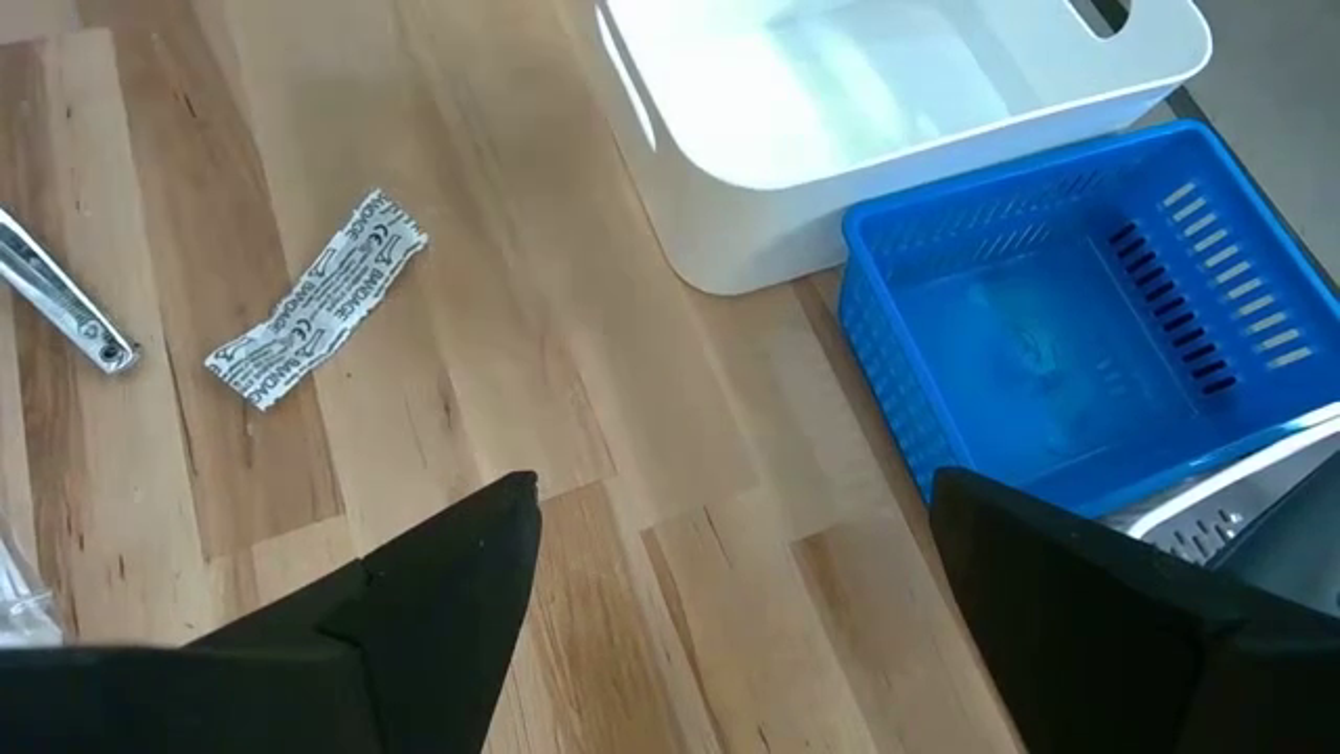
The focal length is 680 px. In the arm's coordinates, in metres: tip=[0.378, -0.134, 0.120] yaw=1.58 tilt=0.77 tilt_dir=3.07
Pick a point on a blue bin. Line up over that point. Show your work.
Blue bin: pixel (1089, 315)
Spot straight below the gripper: (686, 584)
Gap right in the picture: about 0.165 m
Gap up in the picture: about 0.106 m
Picture right, in the arm's axes = (cos(yaw), sin(yaw)) = (cos(1.58), sin(1.58)) = (-0.009, 1.000)
Picture up, in the arm's axes = (-sin(yaw), cos(yaw)) = (-1.000, -0.009)
Move = gap right * picture right + gap up * picture up = 0.165 * (-0.009, 1.000) + 0.106 * (-1.000, -0.009) = (-0.107, 0.164) m
New position = tip + move = (0.378, -0.134) + (-0.107, 0.164) = (0.271, 0.030) m
Length of the move = sqrt((-0.107)^2 + 0.164^2) = 0.196 m
Lined up to begin with (within 0.02 m)? 0.196 >= 0.02, so no
